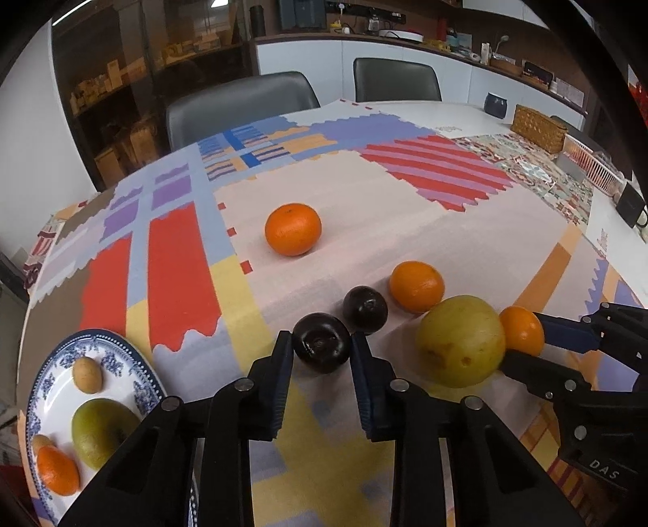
Depth reading at the dark plum at column 321, row 345? Use a full sentence.
Answer:
Looking through the camera, the dark plum at column 321, row 345 is about 4.4 in away.
So how far away from us is pixel column 315, row 446 in this picture? Use a full sentence.
Answer:
The estimated depth of pixel column 315, row 446 from the camera is 4.1 in.
What distance separates the blue-and-white plate at column 118, row 345 from the camera? Use a full sentence.
Answer:
In this image, the depth of the blue-and-white plate at column 118, row 345 is roughly 5.0 in.
How far is pixel column 212, row 160 from where the picture was taken? Use a full sentence.
Answer:
The distance between the lens and pixel column 212, row 160 is 12.8 in.
Give an estimate of the distance between the blue-and-white plate at column 118, row 345 and pixel column 498, row 424. Use a full sentence.
Answer:
Between the blue-and-white plate at column 118, row 345 and pixel column 498, row 424, the distance is 8.3 in.
